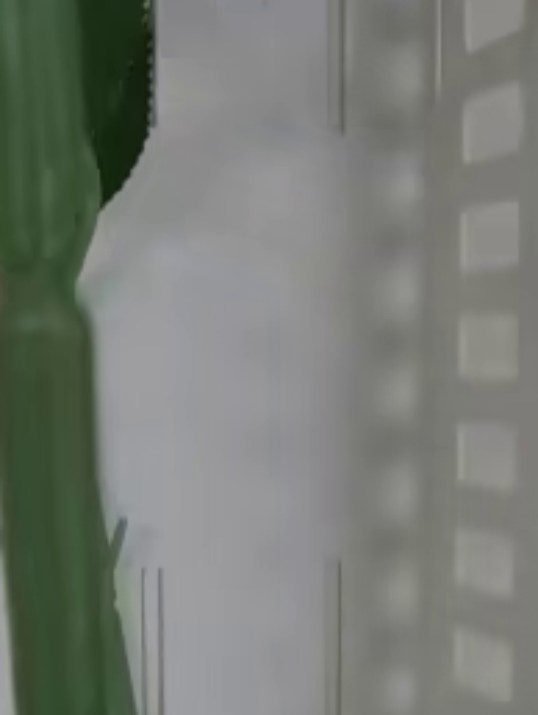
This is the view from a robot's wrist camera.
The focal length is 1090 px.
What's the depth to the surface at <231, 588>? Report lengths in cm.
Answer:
26.5 cm
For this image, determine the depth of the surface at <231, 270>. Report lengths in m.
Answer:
0.268 m
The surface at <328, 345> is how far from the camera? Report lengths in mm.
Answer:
275 mm
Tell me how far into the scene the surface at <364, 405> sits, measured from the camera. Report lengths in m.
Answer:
0.278 m
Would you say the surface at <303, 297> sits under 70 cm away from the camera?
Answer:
Yep
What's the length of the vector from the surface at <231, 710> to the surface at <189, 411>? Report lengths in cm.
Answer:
7.5 cm
